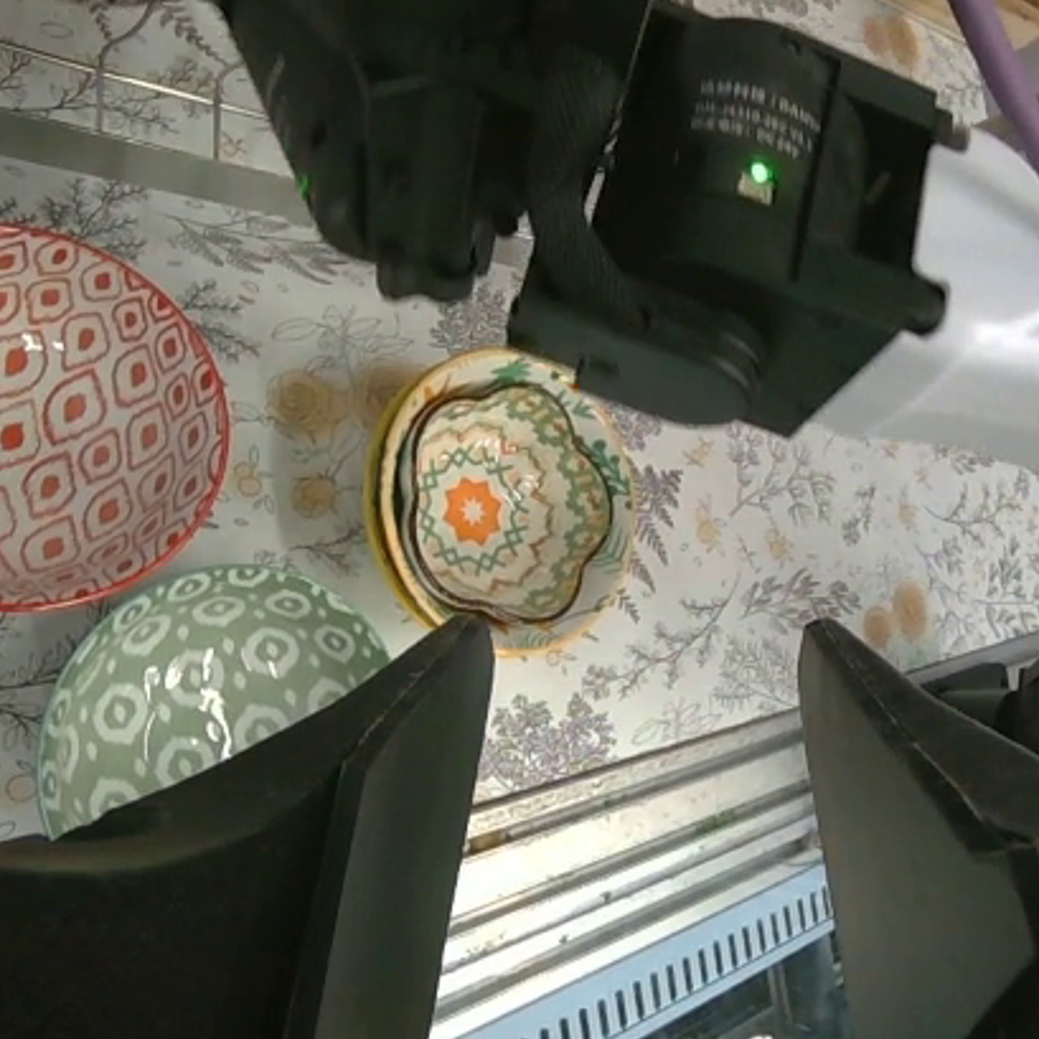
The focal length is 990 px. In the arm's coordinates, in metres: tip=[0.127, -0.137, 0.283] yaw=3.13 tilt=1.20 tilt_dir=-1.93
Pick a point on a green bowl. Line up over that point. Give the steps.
Green bowl: pixel (222, 656)
Going straight down, the gripper lands at: (178, 677)
Error right in the image ≈ 0.014 m
Error up in the image ≈ 0.008 m
Image right, in the arm's axes = (cos(yaw), sin(yaw)) = (cos(3.13), sin(3.13)) = (-1.000, 0.012)
Image up, in the arm's axes = (-sin(yaw), cos(yaw)) = (-0.012, -1.000)
Move = error right × image right + error up × image up = 0.014 × (-1.000, 0.012) + 0.008 × (-0.012, -1.000) = (-0.014, -0.008) m
New position = tip + move = (0.127, -0.137) + (-0.014, -0.008) = (0.113, -0.145) m
Distance to move = √((-0.014)² + (-0.008)²) = 0.016 m
Lined up before moving (within 0.02 m)? 0.016 < 0.02, so yes
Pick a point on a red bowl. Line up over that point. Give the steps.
Red bowl: pixel (36, 402)
Going straight down, the gripper lands at: (178, 677)
Error right in the image ≈ -0.045 m
Error up in the image ≈ 0.092 m
Image right, in the arm's axes = (cos(yaw), sin(yaw)) = (cos(3.13), sin(3.13)) = (-1.000, 0.012)
Image up, in the arm's axes = (-sin(yaw), cos(yaw)) = (-0.012, -1.000)
Move = error right × image right + error up × image up = -0.045 × (-1.000, 0.012) + 0.092 × (-0.012, -1.000) = (0.044, -0.093) m
New position = tip + move = (0.127, -0.137) + (0.044, -0.093) = (0.171, -0.230) m
Distance to move = √(0.044² + (-0.093)²) = 0.103 m
Lined up before moving (within 0.02 m)? 0.103 ≥ 0.02, so no
